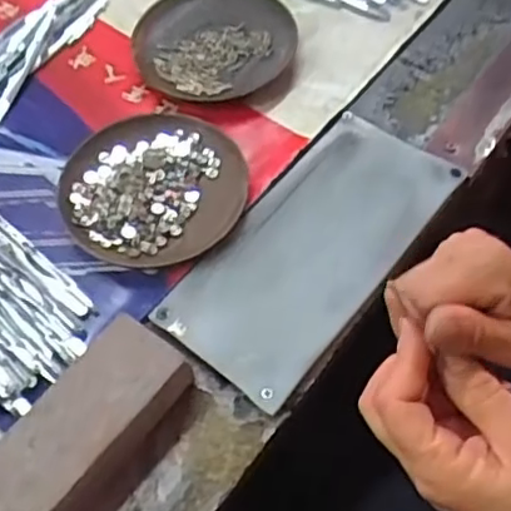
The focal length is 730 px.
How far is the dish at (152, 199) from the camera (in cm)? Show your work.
Edge pixels: (57, 190), (248, 190)
Actual span ≈ 12.0 cm
Apparent span = 248 - 57 = 191 px
Distance from the camera = focal length × actual span / apparent span = 730 × 12.0 / 191 = 45.9 cm
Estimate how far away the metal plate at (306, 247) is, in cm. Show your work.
Edge pixels: (394, 135), (210, 365)
Actual span ≈ 18.0 cm
Apparent span = √((394 - 210)² + (365 - 135)²) = 295 px
Distance from the camera = focal length × actual span / apparent span = 730 × 18.0 / 295 = 44.5 cm
